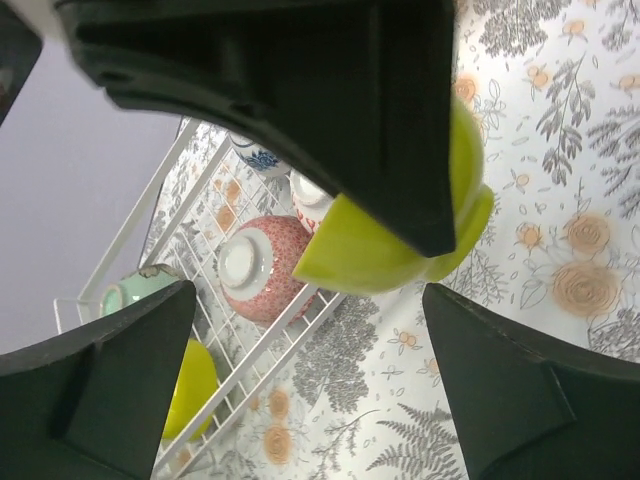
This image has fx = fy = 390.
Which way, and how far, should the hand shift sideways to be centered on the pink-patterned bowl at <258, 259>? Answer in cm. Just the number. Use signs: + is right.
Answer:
-5
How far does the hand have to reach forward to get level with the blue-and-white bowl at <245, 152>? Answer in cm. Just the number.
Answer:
25
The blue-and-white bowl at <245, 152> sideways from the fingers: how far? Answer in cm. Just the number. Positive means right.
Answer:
-7
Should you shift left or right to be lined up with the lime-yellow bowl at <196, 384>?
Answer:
left
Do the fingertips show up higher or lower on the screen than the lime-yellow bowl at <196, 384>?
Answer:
higher
